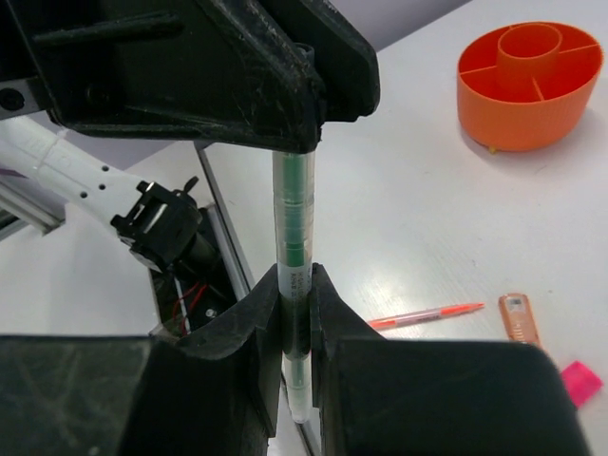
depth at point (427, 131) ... 54 cm
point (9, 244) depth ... 69 cm
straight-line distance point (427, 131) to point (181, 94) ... 50 cm
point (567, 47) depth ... 43 cm
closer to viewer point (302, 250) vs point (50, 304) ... point (302, 250)
